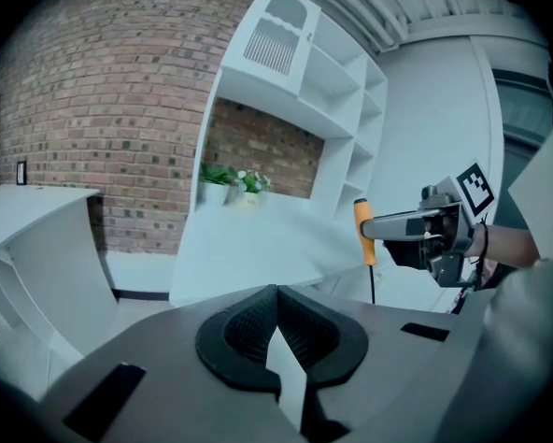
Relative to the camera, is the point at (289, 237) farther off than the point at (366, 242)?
yes

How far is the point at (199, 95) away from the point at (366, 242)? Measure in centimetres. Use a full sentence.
A string stretched from the point at (199, 95) to the point at (366, 242) would measure 89.8 cm.

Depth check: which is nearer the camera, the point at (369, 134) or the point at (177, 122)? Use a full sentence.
Weighing the point at (369, 134) against the point at (177, 122) for camera distance, the nearer is the point at (177, 122).

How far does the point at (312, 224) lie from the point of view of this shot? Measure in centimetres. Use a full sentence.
Along the camera's viewing axis, the point at (312, 224) is 68.5 cm out.

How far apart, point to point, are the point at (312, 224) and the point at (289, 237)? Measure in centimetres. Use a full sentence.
From the point at (312, 224) to the point at (289, 237) it is 25.9 cm.

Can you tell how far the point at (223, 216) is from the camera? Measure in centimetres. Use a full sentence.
The camera is separated from the point at (223, 216) by 50.1 cm.

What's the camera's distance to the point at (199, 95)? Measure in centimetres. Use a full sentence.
The point at (199, 95) appears at a camera distance of 50.7 cm.

